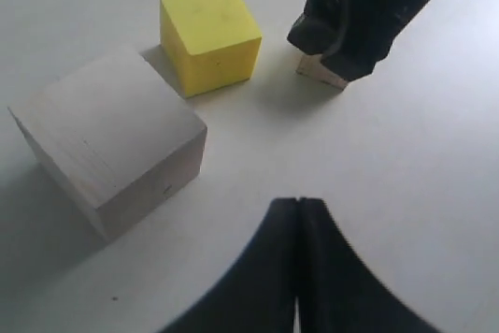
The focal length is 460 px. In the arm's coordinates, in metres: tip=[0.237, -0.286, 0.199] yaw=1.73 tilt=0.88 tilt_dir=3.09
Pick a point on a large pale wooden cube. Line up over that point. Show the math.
Large pale wooden cube: pixel (113, 137)
Spot straight below the gripper: (215, 312)
Offset right in the image: about -0.073 m
Offset up in the image: about 0.085 m
Image right, in the arm's axes = (cos(yaw), sin(yaw)) = (cos(1.73), sin(1.73)) = (-0.159, 0.987)
Image up, in the arm's axes = (-sin(yaw), cos(yaw)) = (-0.987, -0.159)
Move = offset right * image right + offset up * image up = -0.073 * (-0.159, 0.987) + 0.085 * (-0.987, -0.159) = (-0.072, -0.086) m
New position = tip + move = (0.237, -0.286) + (-0.072, -0.086) = (0.165, -0.372) m
Length of the move = sqrt((-0.072)^2 + (-0.086)^2) = 0.112 m
Lined up to begin with (within 0.02 m)? 0.112 >= 0.02, so no
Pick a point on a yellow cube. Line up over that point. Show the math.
Yellow cube: pixel (208, 35)
Spot straight below the gripper: (215, 312)
Offset right in the image: about -0.027 m
Offset up in the image: about 0.185 m
Image right, in the arm's axes = (cos(yaw), sin(yaw)) = (cos(1.73), sin(1.73)) = (-0.159, 0.987)
Image up, in the arm's axes = (-sin(yaw), cos(yaw)) = (-0.987, -0.159)
Move = offset right * image right + offset up * image up = -0.027 * (-0.159, 0.987) + 0.185 * (-0.987, -0.159) = (-0.178, -0.056) m
New position = tip + move = (0.237, -0.286) + (-0.178, -0.056) = (0.059, -0.342) m
Length of the move = sqrt((-0.178)^2 + (-0.056)^2) = 0.187 m
Lined up to begin with (within 0.02 m)? 0.187 >= 0.02, so no
